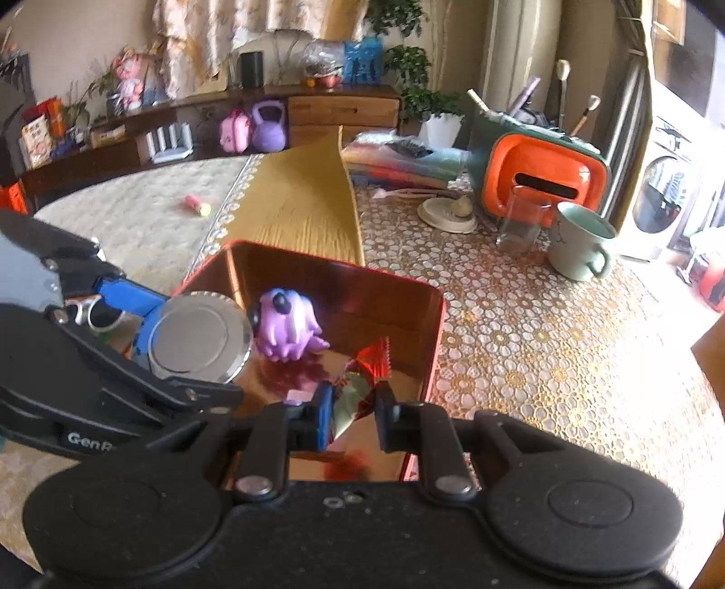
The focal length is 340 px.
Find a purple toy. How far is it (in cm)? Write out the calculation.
Location: (283, 320)
Endpoints: (269, 290), (298, 359)
Size in the image = sqrt((298 - 269)**2 + (359 - 290)**2) = 75 px
Physical size ~ 5.1 cm
Depth = focal length * physical size / size in the image = 340 * 5.1 / 75 = 23.1 cm
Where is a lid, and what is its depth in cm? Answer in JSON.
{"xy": [202, 336], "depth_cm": 17.3}
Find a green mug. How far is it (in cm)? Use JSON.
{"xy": [582, 240], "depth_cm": 32.4}
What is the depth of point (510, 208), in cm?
37.9
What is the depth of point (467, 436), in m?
0.085
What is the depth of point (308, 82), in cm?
139.1
